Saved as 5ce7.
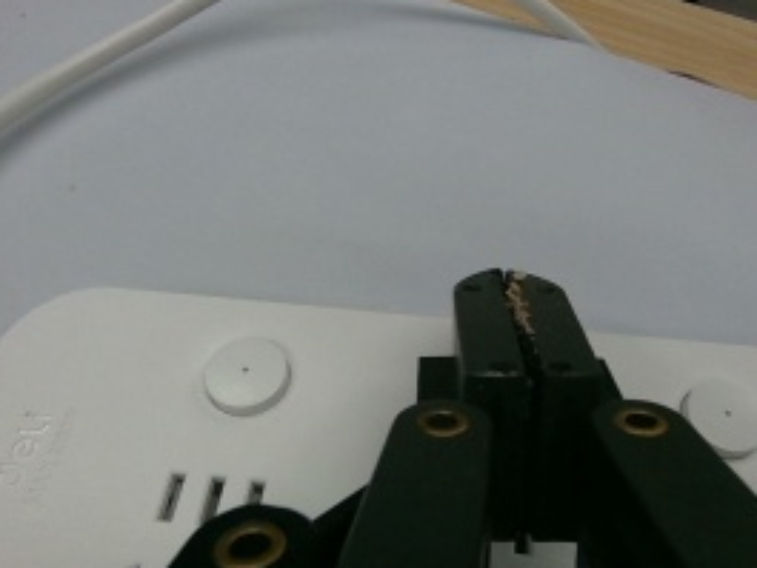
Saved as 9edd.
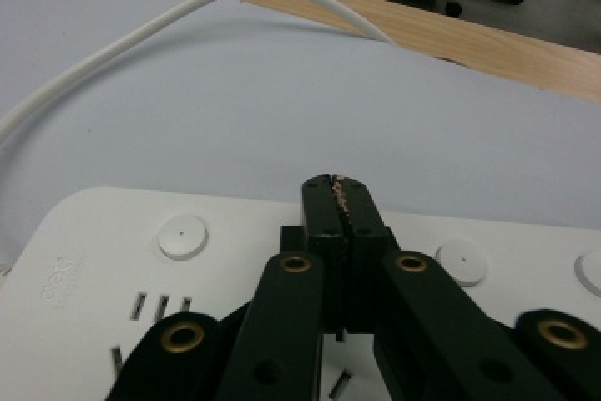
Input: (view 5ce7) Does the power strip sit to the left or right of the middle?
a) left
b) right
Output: a) left
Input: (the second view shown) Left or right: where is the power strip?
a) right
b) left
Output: b) left
